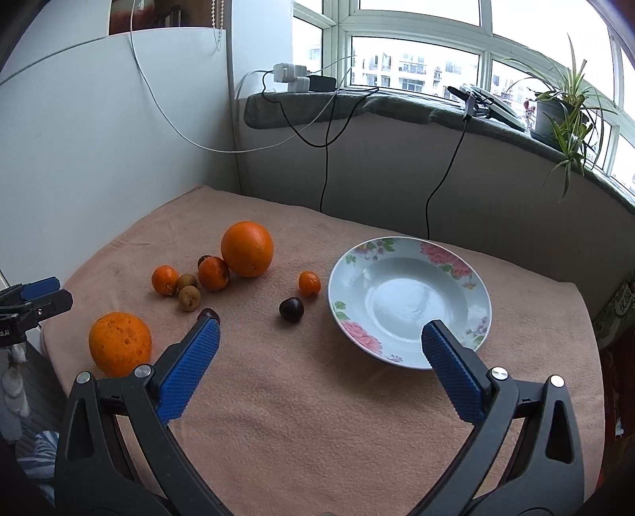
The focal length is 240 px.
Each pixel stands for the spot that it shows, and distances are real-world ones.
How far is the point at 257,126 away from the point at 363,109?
26.0 centimetres

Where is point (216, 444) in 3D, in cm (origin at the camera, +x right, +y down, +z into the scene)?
(-8.2, 15.6, 13.7)

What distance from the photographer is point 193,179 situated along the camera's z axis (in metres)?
0.494

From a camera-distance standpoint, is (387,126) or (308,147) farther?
(308,147)

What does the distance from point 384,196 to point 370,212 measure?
0.052 m

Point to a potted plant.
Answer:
[563, 115]

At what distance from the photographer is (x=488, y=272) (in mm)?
292

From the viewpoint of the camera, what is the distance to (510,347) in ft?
0.648

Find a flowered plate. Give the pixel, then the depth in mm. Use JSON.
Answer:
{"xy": [408, 301], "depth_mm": 257}

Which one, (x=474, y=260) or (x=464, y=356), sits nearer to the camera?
(x=464, y=356)

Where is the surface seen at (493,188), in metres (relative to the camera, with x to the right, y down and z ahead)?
(0.337, -0.120, 0.373)

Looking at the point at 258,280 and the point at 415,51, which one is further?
the point at 415,51

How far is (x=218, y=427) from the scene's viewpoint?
0.149 meters

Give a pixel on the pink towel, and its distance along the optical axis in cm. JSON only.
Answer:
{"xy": [317, 416], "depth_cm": 16.3}

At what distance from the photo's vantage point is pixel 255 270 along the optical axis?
27.0 cm

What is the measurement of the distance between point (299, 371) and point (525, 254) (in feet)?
1.743

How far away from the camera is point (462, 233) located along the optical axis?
45.1 cm

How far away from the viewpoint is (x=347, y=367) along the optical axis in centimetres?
20.2

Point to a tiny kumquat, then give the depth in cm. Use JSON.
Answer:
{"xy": [309, 282], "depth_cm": 26.3}

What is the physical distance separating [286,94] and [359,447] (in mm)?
588

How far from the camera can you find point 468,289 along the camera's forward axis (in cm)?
24.1
